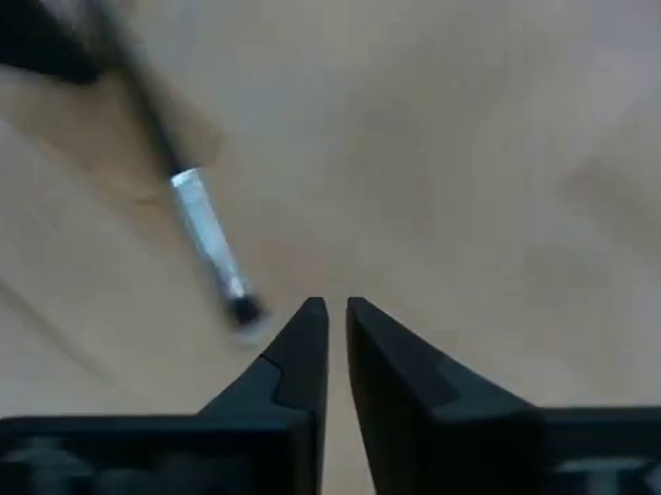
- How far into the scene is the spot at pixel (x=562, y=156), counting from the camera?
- It's 129 mm away.
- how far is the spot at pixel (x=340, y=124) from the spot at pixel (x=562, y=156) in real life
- They're about 63 mm apart.
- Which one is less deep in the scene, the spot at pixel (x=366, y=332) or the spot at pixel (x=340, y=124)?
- The spot at pixel (x=366, y=332) is closer to the camera.
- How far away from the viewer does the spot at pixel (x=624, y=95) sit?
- The camera is 127 mm from the spot at pixel (x=624, y=95).
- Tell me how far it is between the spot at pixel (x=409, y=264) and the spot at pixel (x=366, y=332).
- ~51 mm
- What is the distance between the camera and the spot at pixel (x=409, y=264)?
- Its depth is about 134 mm.
